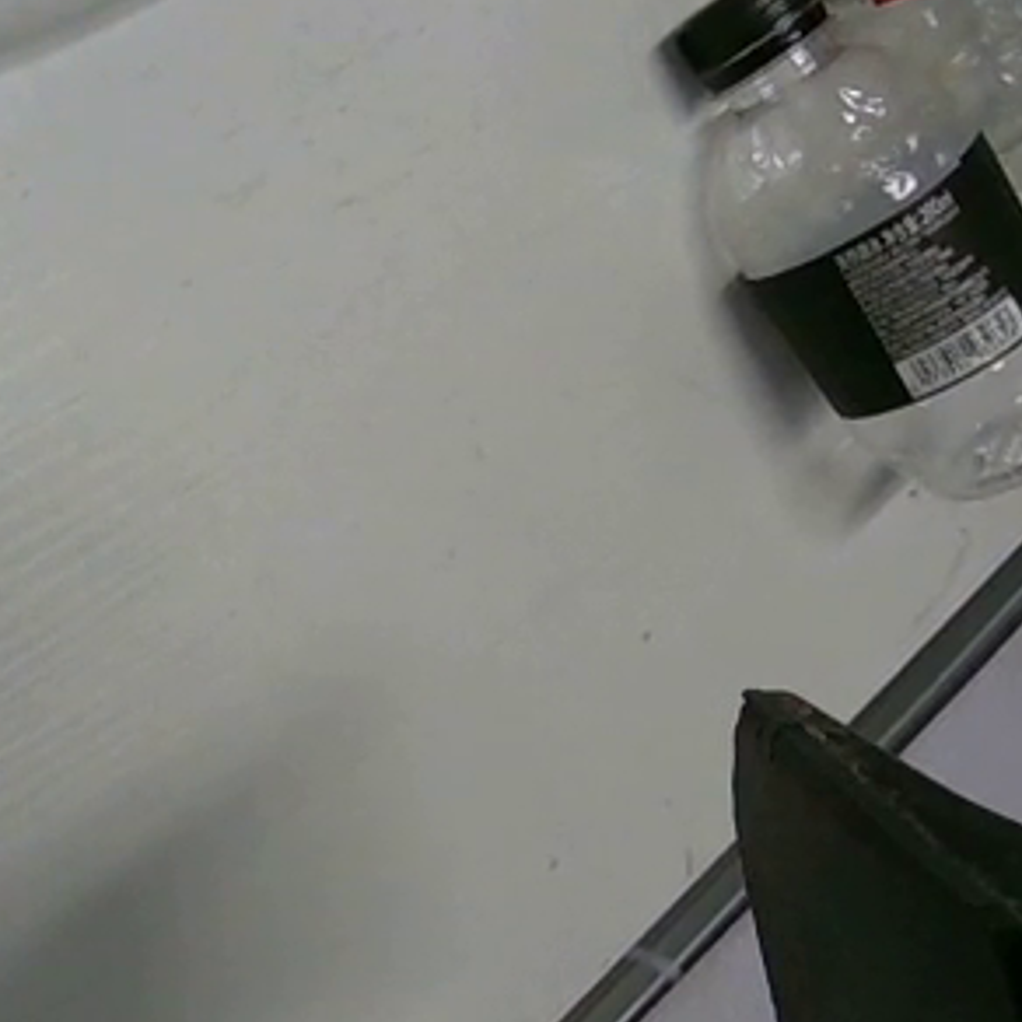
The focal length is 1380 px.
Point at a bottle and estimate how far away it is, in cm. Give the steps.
Pixel: (859, 197)
Edge pixels: (770, 317), (991, 151)
Size in pixels = sqrt((991 - 770)^2 + (317 - 151)^2) = 276 px
Actual size ≈ 6.0 cm
Depth = focal length * actual size / size in pixels = 1380 * 6.0 / 276 = 30.0 cm
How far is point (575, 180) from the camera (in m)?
0.318
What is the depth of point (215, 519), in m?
0.274
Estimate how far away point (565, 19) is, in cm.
31.2
